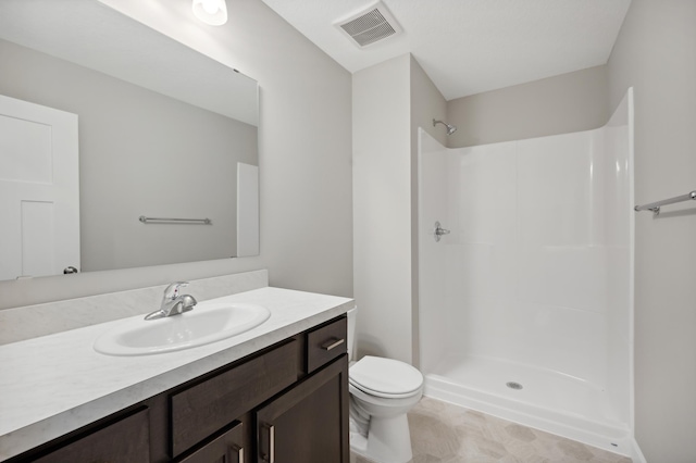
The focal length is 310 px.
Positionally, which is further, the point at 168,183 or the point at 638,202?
the point at 638,202

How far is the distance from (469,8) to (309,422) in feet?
6.94

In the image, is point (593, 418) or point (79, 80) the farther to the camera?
point (593, 418)

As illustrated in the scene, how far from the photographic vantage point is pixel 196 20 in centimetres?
130

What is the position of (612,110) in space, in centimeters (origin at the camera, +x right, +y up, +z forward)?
(180, 83, 211)

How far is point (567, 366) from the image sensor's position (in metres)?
2.37

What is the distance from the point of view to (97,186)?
3.34 ft

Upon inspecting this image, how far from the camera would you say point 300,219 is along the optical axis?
1.85 meters

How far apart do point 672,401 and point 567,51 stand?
6.95 ft

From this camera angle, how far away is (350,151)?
7.63 feet

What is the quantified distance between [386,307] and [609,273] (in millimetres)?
1582

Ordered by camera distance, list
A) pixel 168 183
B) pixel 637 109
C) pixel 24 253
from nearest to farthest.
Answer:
pixel 24 253 → pixel 168 183 → pixel 637 109

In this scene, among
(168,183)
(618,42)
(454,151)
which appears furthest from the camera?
(454,151)

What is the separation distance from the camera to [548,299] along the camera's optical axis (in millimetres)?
2463

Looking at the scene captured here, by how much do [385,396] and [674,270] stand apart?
1308mm

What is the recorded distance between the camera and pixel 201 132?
1334mm

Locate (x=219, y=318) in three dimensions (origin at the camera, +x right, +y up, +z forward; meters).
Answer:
(-0.49, -0.33, 1.17)

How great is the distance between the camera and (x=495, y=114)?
271 cm

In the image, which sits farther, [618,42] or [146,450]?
[618,42]

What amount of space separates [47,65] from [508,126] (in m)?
2.89

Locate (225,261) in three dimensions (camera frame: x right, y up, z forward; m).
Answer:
(-0.57, -0.14, 1.44)

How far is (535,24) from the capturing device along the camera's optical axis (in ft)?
5.99

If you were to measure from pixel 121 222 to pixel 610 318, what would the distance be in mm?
2900
